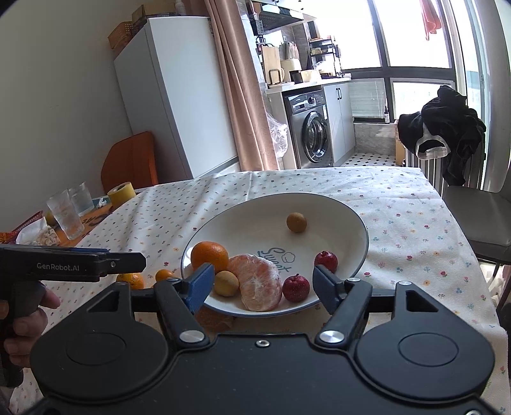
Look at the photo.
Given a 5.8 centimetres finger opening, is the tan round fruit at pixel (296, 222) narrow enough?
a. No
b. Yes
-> b.
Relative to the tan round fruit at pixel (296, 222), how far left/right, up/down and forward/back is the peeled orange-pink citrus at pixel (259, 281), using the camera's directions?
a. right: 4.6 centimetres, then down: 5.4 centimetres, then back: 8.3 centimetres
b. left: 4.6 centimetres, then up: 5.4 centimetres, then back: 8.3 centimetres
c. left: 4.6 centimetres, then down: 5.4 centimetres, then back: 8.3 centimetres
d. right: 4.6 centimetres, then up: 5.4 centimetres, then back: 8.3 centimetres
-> c.
